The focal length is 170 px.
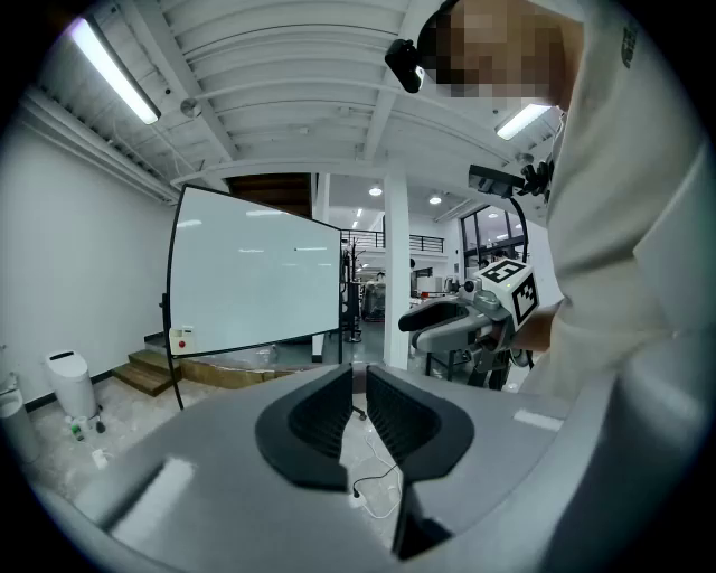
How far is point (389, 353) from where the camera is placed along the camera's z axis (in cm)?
178.6

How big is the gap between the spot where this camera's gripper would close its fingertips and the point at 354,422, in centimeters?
164.4

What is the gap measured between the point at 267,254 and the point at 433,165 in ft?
7.962

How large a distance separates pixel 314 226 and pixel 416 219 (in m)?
7.539

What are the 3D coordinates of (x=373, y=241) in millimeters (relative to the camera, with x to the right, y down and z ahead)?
(624, -1711, 6648)

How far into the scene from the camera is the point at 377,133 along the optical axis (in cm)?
137.8

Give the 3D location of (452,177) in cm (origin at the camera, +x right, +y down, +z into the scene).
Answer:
(138.6, -155.5, 203.7)

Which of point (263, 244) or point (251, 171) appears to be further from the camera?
point (251, 171)

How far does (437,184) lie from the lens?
207.7cm

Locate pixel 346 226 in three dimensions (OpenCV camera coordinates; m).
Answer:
(-0.464, -2.345, 6.716)

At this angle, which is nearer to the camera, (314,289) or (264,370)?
(314,289)

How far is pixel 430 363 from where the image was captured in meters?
2.006

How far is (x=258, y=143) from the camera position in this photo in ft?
5.176

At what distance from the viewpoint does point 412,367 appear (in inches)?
85.02

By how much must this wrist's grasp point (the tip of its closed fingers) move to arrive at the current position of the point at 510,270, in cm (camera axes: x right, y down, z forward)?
(20.4, -7.2, 7.7)

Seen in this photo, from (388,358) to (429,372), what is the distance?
2.339ft

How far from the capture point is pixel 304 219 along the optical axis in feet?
3.928

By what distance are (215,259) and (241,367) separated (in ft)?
4.749

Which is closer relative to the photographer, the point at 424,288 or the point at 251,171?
the point at 251,171

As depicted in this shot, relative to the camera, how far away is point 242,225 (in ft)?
2.803

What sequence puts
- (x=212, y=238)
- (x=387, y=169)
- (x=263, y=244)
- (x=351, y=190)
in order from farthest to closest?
(x=351, y=190) > (x=387, y=169) > (x=263, y=244) > (x=212, y=238)

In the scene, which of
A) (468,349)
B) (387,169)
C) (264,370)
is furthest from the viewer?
(387,169)

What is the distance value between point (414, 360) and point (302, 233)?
218.9cm

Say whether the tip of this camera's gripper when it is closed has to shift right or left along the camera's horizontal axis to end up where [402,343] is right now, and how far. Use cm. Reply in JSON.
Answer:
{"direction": "right", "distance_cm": 48.9}

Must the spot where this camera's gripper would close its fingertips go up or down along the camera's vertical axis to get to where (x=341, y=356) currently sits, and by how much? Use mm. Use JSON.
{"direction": "down", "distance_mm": 614}

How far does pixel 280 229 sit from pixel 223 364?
174.2cm

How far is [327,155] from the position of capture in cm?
174.8
